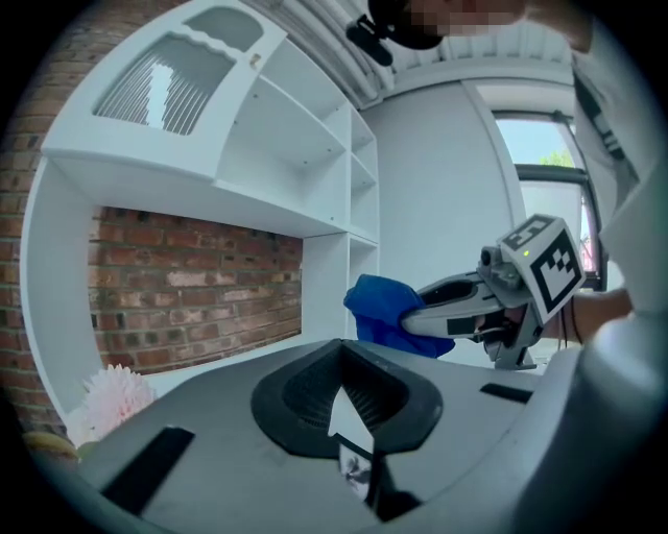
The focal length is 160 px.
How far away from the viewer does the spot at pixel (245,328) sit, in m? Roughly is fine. 0.53 m
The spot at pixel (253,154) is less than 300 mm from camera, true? no
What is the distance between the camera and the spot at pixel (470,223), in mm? 790 mm
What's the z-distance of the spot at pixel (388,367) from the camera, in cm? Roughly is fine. 7 cm
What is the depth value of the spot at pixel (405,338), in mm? 156 mm
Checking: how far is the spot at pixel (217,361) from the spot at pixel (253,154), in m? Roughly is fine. 0.71 m
